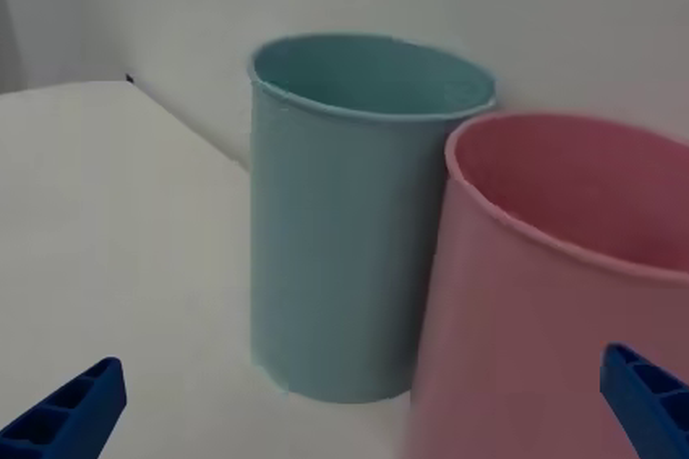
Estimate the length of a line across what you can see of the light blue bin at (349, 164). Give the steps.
Real size ≈ 26.5 cm
Edges: (372, 36), (372, 399)
Size in pixels = 399 - 36 = 363 px
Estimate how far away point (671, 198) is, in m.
0.348
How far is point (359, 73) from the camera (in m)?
0.480
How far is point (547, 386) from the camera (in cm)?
27.7
